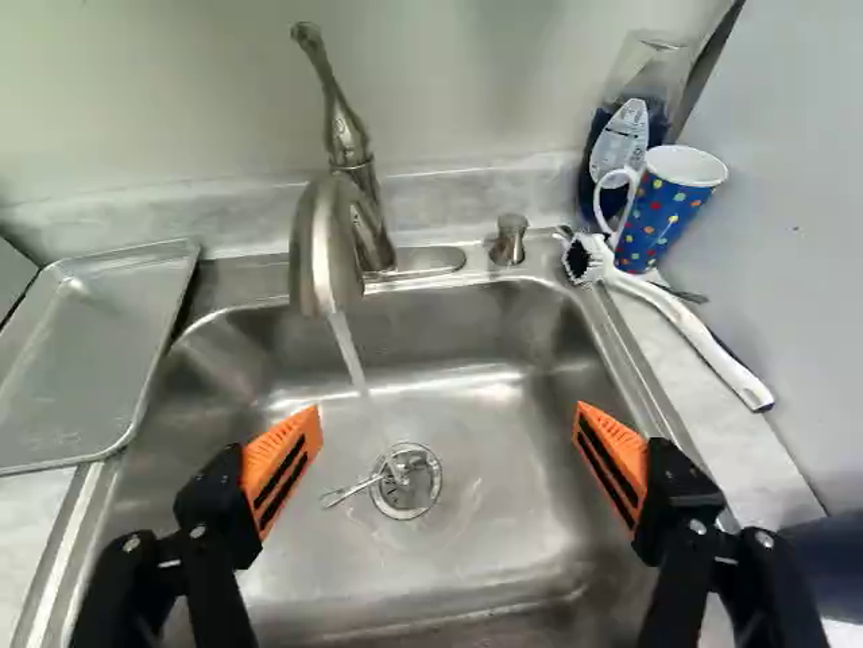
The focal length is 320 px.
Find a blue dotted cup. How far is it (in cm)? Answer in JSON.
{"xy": [681, 176], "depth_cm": 34.9}
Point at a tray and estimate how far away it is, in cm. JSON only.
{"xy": [85, 336], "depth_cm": 38.3}
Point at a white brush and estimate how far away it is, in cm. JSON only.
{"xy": [588, 259], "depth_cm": 40.8}
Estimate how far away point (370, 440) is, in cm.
53.3
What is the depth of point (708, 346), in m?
0.363
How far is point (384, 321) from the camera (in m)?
0.485
